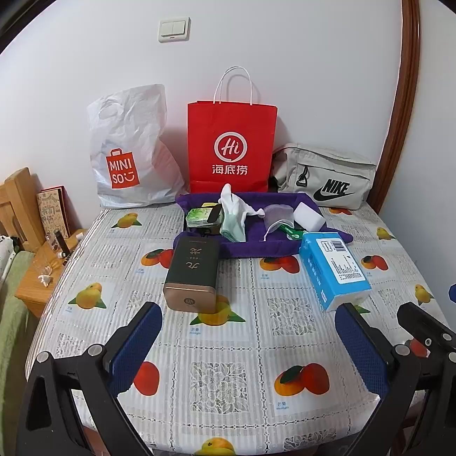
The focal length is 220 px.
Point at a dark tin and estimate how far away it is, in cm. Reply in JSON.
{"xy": [192, 276], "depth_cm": 31.5}
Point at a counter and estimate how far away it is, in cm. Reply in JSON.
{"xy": [237, 354], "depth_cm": 28.9}
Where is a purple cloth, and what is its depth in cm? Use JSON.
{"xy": [252, 245], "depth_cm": 42.6}
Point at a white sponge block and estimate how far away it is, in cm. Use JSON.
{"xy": [306, 212], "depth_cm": 50.7}
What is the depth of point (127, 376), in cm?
6.8
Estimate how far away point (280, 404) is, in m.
0.23
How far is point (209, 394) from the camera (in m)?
0.24
